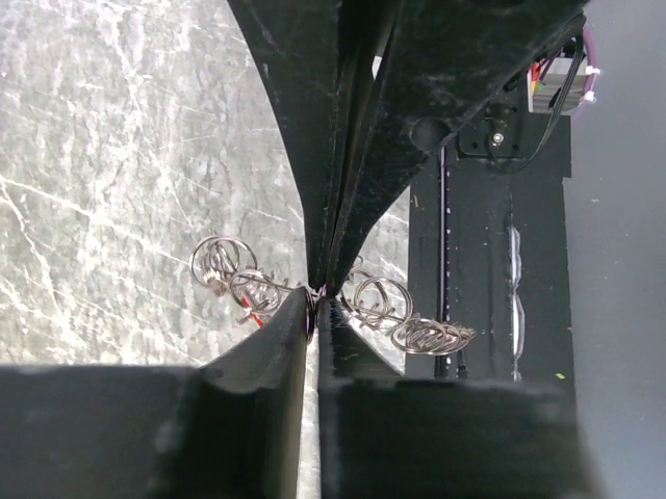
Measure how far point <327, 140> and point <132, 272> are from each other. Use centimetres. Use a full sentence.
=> Point <132, 272> lies at a distance from point <327, 140> of about 36.2 centimetres.
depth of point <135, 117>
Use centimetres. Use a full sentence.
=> The distance from the camera to point <135, 117> comes out to 41.8 centimetres.
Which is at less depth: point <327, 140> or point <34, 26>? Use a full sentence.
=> Comparing how far point <327, 140> and point <34, 26> are from the camera, the nearer is point <327, 140>.
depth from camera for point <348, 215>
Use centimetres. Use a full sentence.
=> Point <348, 215> is at a depth of 10.5 centimetres.
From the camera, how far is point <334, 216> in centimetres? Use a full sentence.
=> Point <334, 216> lies at roughly 11.0 centimetres from the camera.
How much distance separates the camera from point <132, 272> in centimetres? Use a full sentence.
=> The photo places point <132, 272> at a depth of 39.1 centimetres.
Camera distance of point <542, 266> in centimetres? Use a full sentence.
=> The distance between the lens and point <542, 266> is 38.5 centimetres.
